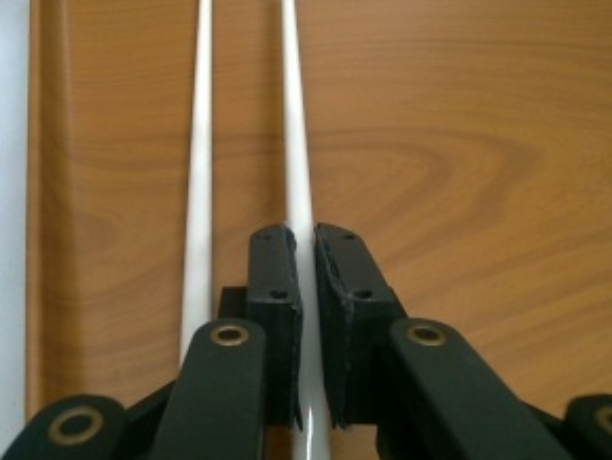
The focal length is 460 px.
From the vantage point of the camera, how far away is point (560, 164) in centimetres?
16.6

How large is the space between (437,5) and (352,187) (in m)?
0.12

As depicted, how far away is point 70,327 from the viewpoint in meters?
0.10

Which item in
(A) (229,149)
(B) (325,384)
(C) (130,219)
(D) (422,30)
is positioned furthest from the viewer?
(D) (422,30)

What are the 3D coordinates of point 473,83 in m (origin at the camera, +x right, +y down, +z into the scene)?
(0.062, -0.055, 0.181)

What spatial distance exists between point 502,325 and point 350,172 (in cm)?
5.9

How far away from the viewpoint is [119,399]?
92mm

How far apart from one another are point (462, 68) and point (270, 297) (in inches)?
5.78

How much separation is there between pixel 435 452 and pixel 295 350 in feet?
0.09

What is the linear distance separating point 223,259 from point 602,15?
0.761 ft

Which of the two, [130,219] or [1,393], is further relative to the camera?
[130,219]

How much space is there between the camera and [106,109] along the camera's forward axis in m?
0.13

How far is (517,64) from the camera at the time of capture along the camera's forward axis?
0.641ft

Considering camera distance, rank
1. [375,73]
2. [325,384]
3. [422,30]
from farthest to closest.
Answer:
[422,30] > [375,73] > [325,384]

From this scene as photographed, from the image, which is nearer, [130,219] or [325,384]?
[325,384]

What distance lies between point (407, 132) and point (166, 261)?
0.09 meters

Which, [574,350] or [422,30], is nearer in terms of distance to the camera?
[574,350]

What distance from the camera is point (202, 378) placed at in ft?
0.20

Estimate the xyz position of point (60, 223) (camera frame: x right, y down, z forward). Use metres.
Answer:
(-0.061, -0.002, 0.108)

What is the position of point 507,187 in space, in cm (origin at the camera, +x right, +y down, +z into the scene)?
(6.3, -1.3, 15.4)

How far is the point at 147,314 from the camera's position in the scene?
0.10 meters

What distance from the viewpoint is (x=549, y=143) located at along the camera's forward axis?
6.76 inches

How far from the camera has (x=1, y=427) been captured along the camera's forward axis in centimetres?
8.7
